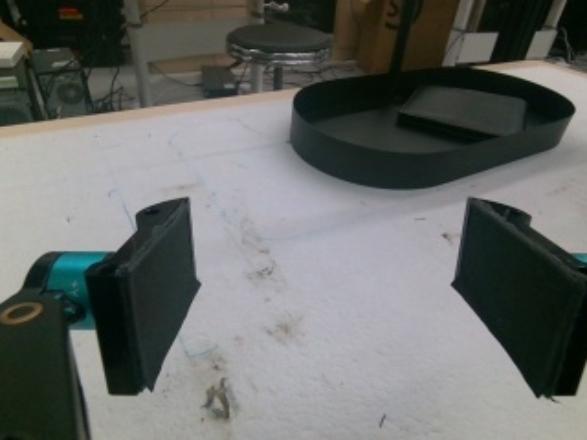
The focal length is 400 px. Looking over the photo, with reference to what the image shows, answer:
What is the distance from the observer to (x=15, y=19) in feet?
7.112

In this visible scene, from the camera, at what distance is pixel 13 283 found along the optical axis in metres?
0.200

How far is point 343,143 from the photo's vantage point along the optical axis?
28.5cm

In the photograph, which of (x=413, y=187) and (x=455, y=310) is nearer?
(x=455, y=310)

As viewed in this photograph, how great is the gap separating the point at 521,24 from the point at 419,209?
1.709m

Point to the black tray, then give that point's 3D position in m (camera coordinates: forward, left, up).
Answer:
(430, 138), at (0.374, -0.128, 0.077)

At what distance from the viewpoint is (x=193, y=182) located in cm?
28.8

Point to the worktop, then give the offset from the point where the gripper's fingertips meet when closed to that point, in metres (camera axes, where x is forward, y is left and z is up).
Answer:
[41, 193], offset (0.151, 0.178, 0.025)

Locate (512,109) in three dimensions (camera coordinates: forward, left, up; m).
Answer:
(0.410, -0.226, 0.115)

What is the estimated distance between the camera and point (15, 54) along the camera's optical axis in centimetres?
139.0

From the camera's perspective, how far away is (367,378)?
17.1cm

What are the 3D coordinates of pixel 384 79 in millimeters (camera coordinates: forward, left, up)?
(415, -94, 146)

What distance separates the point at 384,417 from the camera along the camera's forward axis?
0.158 m

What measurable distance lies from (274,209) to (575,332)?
0.687ft

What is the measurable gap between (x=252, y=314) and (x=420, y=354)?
3.20 inches

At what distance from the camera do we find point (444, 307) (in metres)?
0.207

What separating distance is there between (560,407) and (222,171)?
24.3 centimetres

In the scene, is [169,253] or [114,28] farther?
[114,28]

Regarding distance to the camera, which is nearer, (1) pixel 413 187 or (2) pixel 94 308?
(2) pixel 94 308
